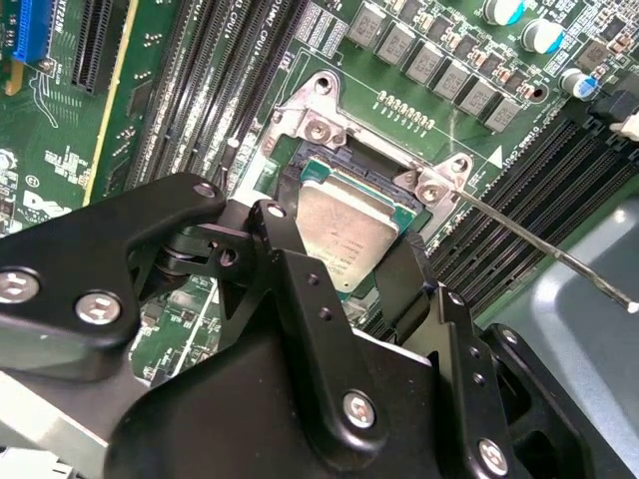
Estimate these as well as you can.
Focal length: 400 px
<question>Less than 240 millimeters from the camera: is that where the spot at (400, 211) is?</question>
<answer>Yes</answer>
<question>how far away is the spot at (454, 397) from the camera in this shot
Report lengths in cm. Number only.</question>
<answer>7.9</answer>
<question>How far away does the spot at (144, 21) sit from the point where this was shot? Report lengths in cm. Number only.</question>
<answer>9.7</answer>
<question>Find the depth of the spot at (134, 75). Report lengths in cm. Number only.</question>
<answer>10.7</answer>
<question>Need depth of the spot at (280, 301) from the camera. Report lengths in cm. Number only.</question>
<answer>8.5</answer>
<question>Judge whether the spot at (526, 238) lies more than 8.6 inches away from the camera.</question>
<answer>No</answer>
